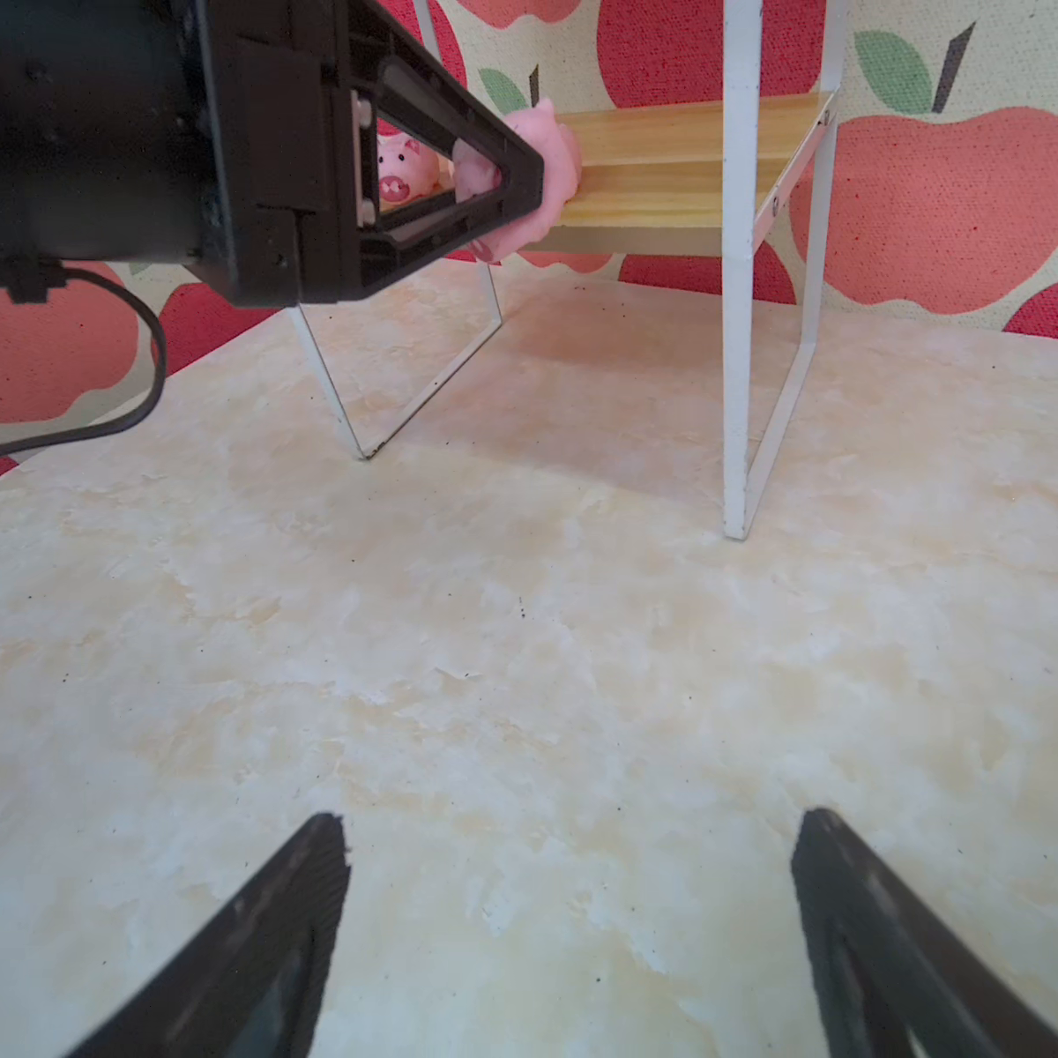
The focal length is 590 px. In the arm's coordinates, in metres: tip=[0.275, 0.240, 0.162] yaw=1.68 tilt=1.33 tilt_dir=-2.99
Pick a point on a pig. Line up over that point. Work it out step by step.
Pig: pixel (534, 122)
Spot straight below the gripper: (640, 1043)
Error right in the picture: about 0.001 m
Error up in the picture: about 0.186 m
Picture right, in the arm's axes = (cos(yaw), sin(yaw)) = (cos(1.68), sin(1.68)) = (-0.109, 0.994)
Picture up, in the arm's axes = (-sin(yaw), cos(yaw)) = (-0.994, -0.109)
Move = error right * picture right + error up * picture up = 0.001 * (-0.109, 0.994) + 0.186 * (-0.994, -0.109) = (-0.185, -0.019) m
Target = tip + move = (0.275, 0.240) + (-0.185, -0.019) = (0.090, 0.221) m
Length of the move = sqrt((-0.185)^2 + (-0.019)^2) = 0.186 m
Lined up already (within 0.02 m)? 0.186 >= 0.02, so no
